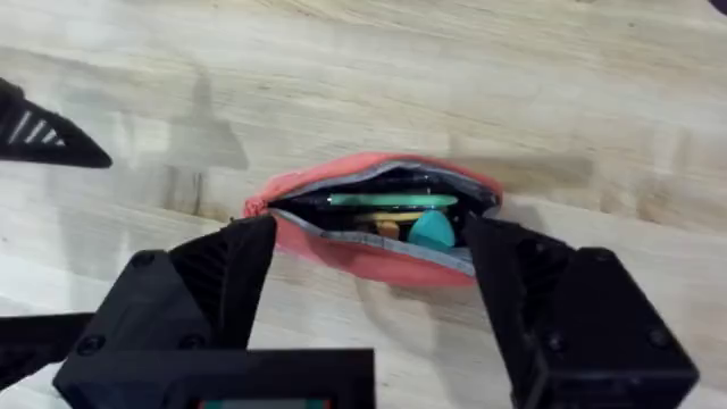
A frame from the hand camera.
Q: Find the depth of point (269,94). In centimeters, please.
A: 43.1
Q: Camera-to-point (13,139) range (centimeters)?
A: 21.5
Q: What distance is point (509,77) from the camera at (centimeters)?
A: 40.2
Q: How far off is point (446,234) from whoever took this picture (centimeters)?
A: 37.5
Q: i need the depth for point (575,50)
In centimeters, please.
A: 39.5
Q: So how far away from us is point (351,151) in this picture (centimeters)?
A: 42.0
